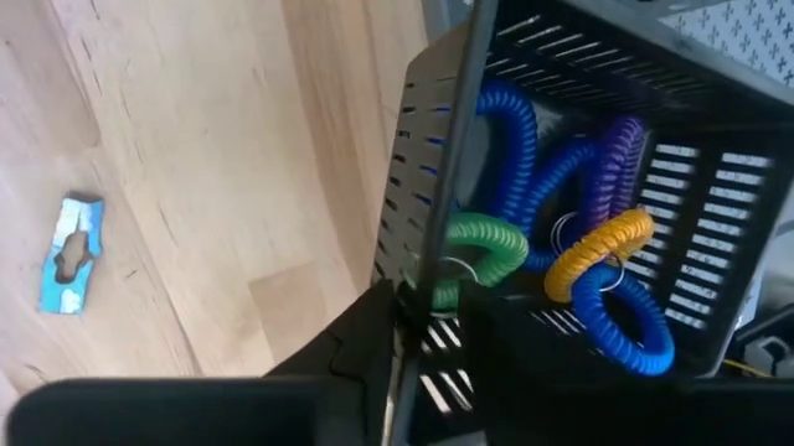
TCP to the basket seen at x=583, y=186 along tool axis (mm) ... 97
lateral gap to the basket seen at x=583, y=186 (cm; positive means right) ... 8
